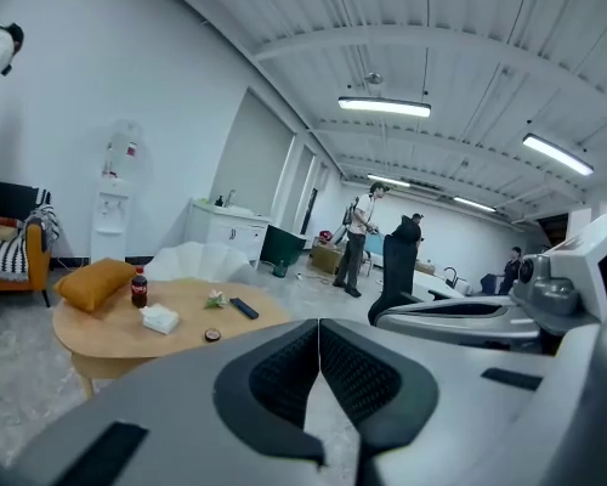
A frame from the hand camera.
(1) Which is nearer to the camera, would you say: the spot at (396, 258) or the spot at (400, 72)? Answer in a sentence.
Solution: Of the spot at (396, 258) and the spot at (400, 72), nearest the camera position is the spot at (396, 258).
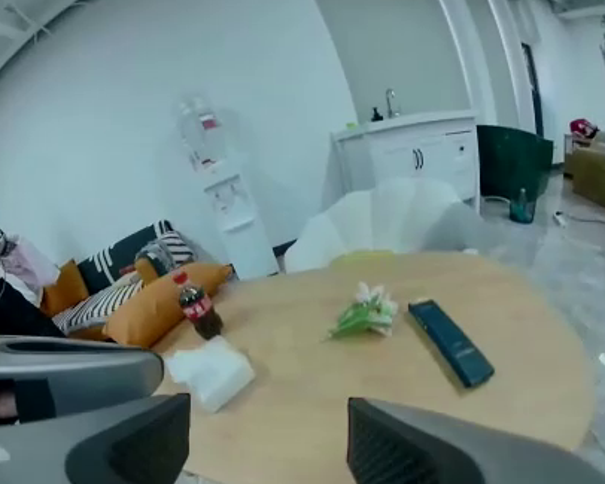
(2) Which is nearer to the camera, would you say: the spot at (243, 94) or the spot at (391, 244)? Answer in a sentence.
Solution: Of the spot at (243, 94) and the spot at (391, 244), nearest the camera position is the spot at (391, 244).
